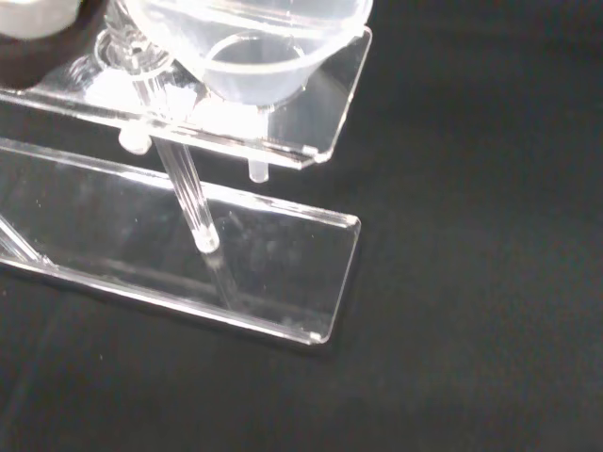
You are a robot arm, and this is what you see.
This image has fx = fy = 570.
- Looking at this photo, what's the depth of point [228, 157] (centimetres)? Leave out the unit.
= 44.9
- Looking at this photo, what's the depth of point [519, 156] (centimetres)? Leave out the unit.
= 43.5
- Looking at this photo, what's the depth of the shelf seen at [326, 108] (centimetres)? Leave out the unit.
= 23.1
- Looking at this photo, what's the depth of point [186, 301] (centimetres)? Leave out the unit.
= 38.5
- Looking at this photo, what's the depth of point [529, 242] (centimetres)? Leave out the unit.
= 39.6
